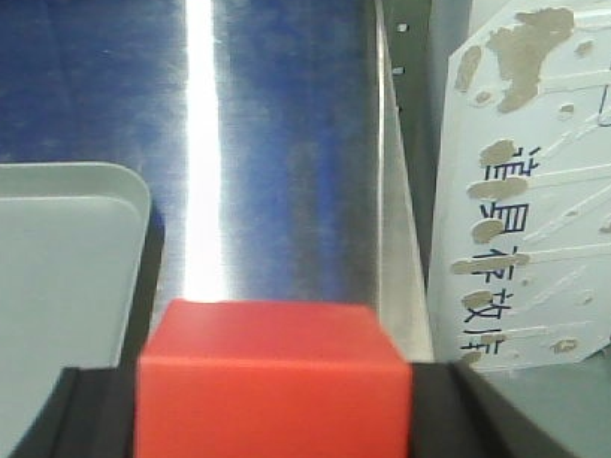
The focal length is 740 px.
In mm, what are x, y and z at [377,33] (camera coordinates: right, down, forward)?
(45, -123, 470)

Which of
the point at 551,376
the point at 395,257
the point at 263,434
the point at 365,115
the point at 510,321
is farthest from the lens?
the point at 551,376

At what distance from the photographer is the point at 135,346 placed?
31.7 cm

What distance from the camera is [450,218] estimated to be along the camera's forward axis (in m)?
0.957

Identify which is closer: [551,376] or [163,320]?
[163,320]

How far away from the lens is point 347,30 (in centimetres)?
47.5

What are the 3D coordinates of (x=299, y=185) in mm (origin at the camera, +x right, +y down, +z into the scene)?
(-3, -22, 383)

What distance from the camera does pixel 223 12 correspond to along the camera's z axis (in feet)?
1.639

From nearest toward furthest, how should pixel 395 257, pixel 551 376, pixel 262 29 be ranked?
pixel 395 257 → pixel 262 29 → pixel 551 376

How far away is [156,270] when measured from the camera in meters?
0.347

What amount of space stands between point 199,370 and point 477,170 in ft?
2.787

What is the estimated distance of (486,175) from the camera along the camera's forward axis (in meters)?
0.908

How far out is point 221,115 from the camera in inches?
16.76

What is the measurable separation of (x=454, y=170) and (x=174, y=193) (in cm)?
57.2

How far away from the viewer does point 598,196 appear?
0.953 m

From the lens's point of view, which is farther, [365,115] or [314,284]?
[365,115]

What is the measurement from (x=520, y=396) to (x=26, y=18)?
954mm

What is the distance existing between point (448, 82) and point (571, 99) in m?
0.142

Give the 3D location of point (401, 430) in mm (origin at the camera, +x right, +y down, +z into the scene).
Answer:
(11, 23, 87)

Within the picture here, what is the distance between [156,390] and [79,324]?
0.260m

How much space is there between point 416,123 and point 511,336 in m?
0.410

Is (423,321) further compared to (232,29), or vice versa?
(232,29)

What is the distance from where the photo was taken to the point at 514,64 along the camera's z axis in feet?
2.638
